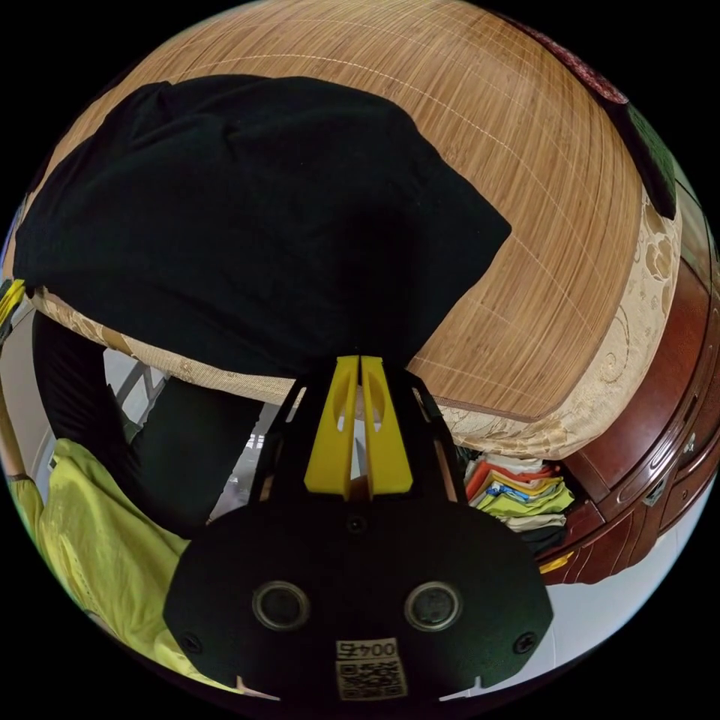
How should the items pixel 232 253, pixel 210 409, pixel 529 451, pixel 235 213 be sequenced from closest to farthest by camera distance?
pixel 235 213 < pixel 232 253 < pixel 210 409 < pixel 529 451

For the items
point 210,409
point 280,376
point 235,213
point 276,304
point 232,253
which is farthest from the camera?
point 210,409

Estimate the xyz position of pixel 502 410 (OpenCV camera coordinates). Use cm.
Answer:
(25.7, 8.2, 31.6)

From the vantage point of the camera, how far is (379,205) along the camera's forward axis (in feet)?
0.391

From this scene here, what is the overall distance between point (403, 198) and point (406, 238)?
0.100 ft

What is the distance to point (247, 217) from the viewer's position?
0.110 meters

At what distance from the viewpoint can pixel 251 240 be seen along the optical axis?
123mm

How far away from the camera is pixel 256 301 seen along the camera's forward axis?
0.528ft

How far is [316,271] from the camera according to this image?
0.485ft

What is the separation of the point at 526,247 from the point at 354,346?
0.744 ft

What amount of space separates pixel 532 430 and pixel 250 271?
591 mm

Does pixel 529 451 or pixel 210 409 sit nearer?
pixel 210 409

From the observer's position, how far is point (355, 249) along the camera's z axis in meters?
0.140

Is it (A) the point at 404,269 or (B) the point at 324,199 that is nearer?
(B) the point at 324,199

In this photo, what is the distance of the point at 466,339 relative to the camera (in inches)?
8.95

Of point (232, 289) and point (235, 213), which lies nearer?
point (235, 213)

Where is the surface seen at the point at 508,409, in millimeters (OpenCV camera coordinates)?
(273, 81, 316)

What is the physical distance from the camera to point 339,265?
14.7 centimetres

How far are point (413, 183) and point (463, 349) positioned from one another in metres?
0.188

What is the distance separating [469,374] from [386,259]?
194 millimetres

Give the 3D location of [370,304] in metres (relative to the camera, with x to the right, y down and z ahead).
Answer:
(0.010, -0.049, 0.170)

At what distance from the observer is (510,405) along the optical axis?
0.311 metres

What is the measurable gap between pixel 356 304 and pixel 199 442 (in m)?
0.289
